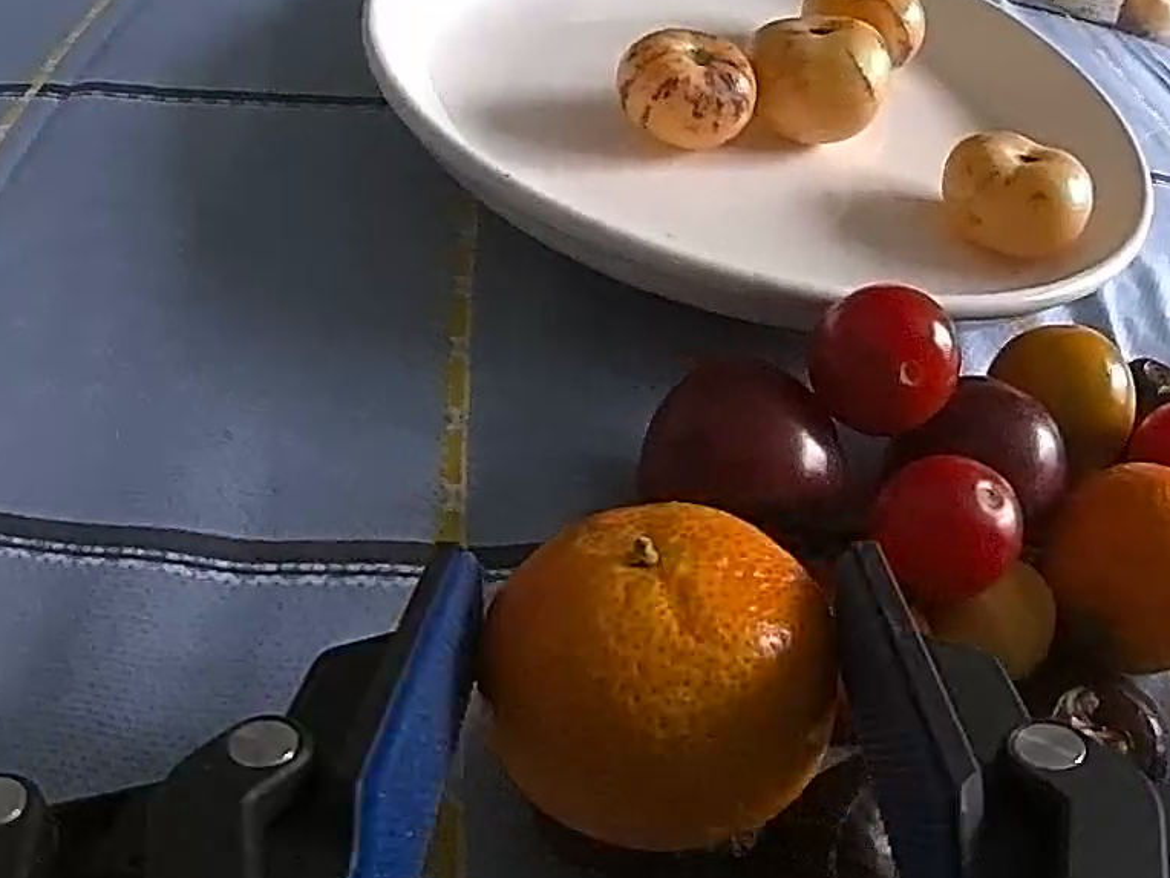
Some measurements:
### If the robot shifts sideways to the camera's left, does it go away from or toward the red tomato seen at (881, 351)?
Away from

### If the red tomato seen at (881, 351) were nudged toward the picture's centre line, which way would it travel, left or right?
Left

